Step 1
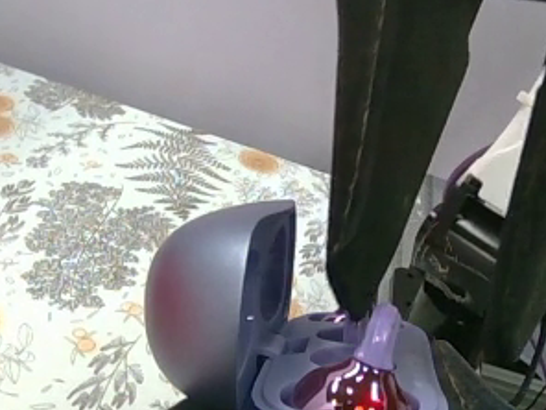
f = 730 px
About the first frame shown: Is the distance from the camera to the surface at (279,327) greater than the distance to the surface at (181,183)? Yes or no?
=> No
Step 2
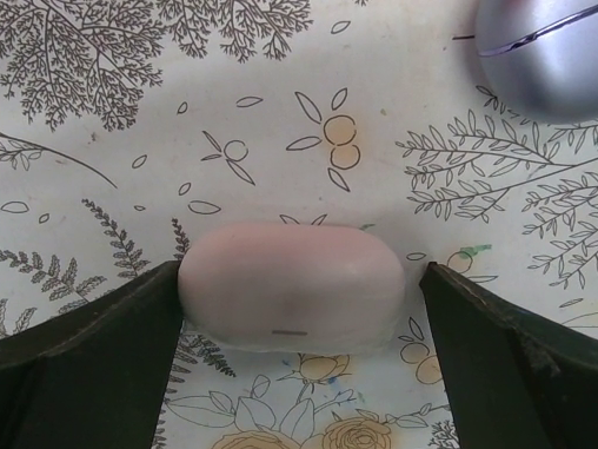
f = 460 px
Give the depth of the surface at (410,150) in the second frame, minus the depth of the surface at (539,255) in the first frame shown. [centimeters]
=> 4.1 cm
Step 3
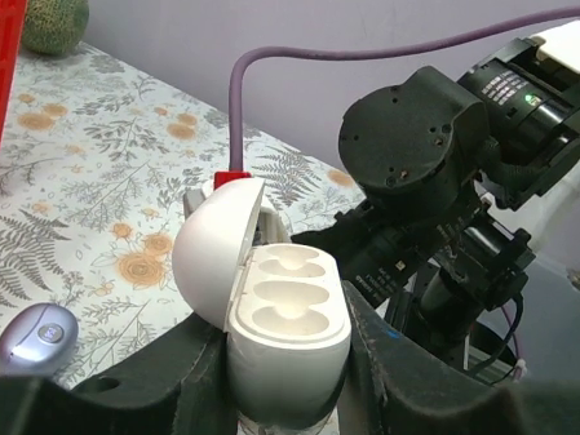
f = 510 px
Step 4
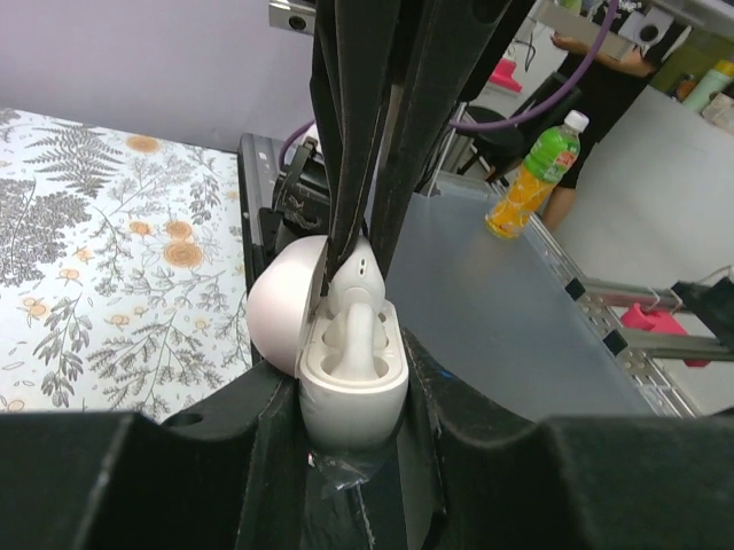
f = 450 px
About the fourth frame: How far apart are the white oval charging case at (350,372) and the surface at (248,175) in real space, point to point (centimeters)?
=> Around 57.3 cm
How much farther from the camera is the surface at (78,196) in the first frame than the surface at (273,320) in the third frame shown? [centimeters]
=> 50.3 cm
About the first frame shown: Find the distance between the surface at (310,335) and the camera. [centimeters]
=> Around 10.9 cm
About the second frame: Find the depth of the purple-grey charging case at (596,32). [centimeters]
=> Around 10.0 cm
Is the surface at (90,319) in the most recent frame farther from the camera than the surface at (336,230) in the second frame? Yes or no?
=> Yes
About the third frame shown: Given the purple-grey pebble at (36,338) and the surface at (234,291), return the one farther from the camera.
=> The purple-grey pebble at (36,338)
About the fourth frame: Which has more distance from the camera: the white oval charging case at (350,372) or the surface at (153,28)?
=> The surface at (153,28)
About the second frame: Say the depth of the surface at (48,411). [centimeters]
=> Around 7.5 cm
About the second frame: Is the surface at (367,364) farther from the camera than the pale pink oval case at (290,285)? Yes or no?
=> Yes
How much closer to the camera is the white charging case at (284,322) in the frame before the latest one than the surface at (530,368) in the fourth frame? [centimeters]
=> 45.3 cm
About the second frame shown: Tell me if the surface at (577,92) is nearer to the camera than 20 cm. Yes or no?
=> Yes
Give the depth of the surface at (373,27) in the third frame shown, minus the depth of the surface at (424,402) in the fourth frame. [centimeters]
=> 62.8 cm
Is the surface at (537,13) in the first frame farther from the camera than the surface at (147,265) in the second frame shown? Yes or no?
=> Yes
